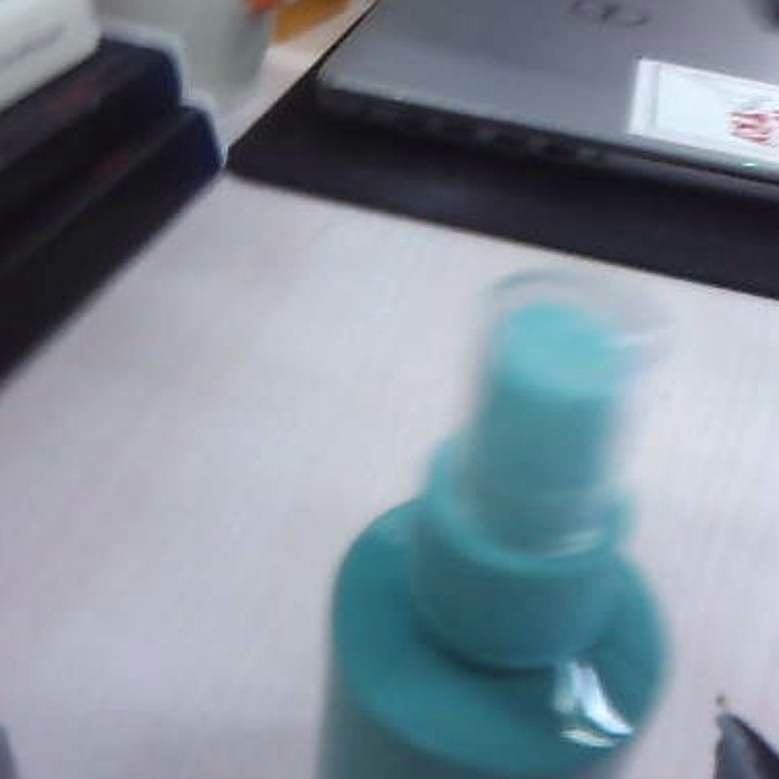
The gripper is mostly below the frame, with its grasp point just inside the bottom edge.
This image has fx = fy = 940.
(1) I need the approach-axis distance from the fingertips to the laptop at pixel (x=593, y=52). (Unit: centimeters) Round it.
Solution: 40 cm.
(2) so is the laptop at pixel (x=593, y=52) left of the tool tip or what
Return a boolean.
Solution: False
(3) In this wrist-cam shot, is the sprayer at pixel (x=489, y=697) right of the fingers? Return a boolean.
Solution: True
